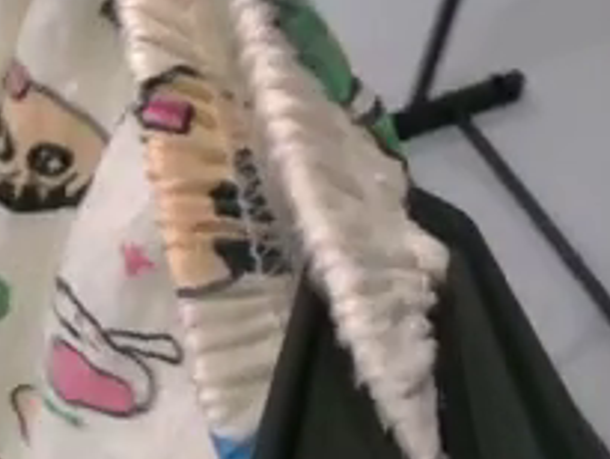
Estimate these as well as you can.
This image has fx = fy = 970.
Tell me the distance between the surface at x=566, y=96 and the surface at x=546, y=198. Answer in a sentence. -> The real-world distance between the surface at x=566, y=96 and the surface at x=546, y=198 is approximately 21 centimeters.
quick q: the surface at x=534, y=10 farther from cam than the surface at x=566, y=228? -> Yes.
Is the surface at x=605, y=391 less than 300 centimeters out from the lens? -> Yes.
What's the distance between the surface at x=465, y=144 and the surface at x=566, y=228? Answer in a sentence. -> The direct distance between the surface at x=465, y=144 and the surface at x=566, y=228 works out to 19 centimeters.
